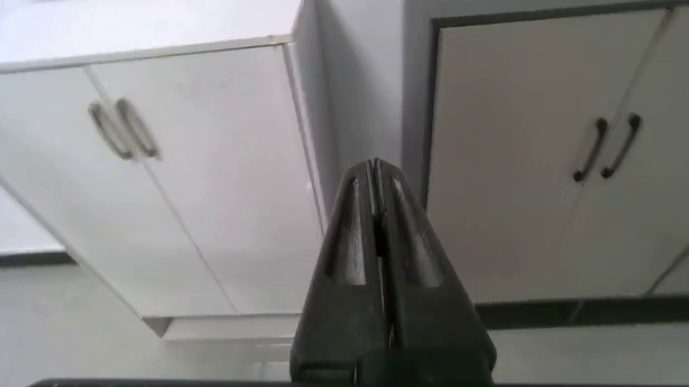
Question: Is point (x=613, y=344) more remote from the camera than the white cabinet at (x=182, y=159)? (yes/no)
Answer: Yes

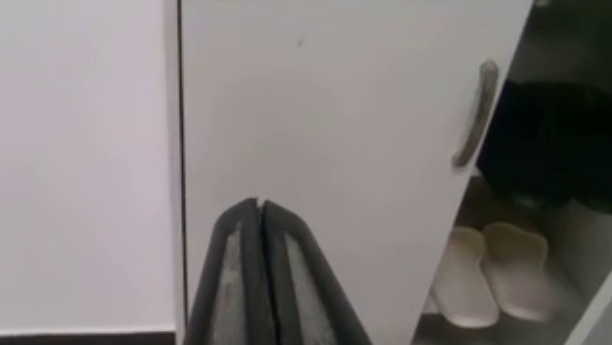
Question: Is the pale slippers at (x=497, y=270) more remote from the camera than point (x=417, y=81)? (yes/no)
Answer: Yes

